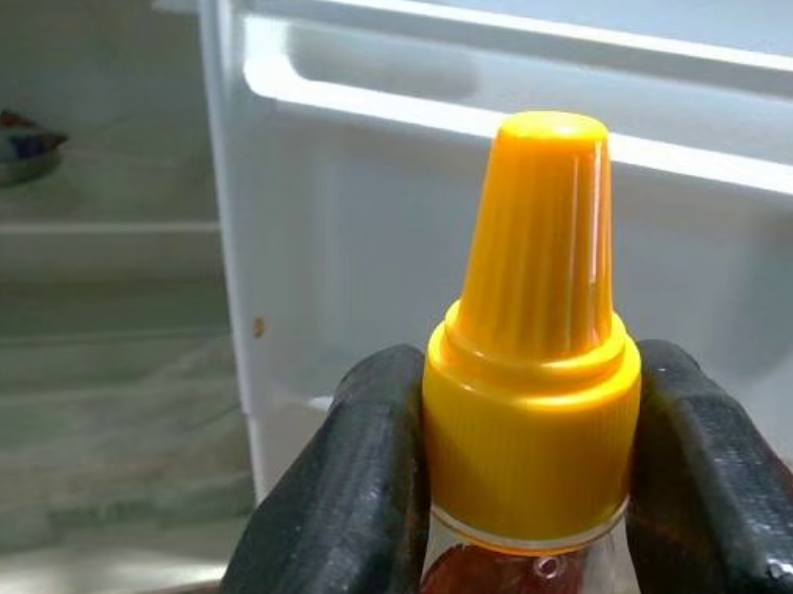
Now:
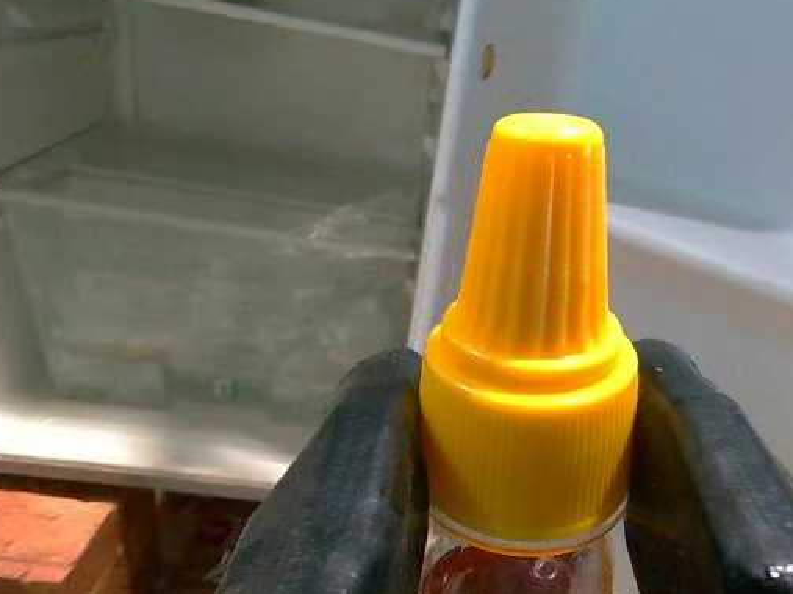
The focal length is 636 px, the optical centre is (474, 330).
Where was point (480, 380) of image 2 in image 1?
moved
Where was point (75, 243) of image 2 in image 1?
out of view
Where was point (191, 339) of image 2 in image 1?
[67, 482]
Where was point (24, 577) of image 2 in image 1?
out of view
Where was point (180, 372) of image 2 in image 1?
[63, 511]
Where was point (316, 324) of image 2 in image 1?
[181, 444]
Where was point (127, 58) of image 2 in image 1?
out of view
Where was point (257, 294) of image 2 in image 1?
[120, 434]
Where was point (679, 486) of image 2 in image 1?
on the gripper
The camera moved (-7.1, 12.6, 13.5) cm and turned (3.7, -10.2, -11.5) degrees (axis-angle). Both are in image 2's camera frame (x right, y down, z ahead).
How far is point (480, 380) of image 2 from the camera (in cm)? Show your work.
Same point in image 1: it moved, so can't triangulate
Estimated depth ≈ 7.3 cm
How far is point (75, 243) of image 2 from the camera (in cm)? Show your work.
Same point in image 1: out of view, so can't triangulate
Estimated depth ≈ 57.3 cm
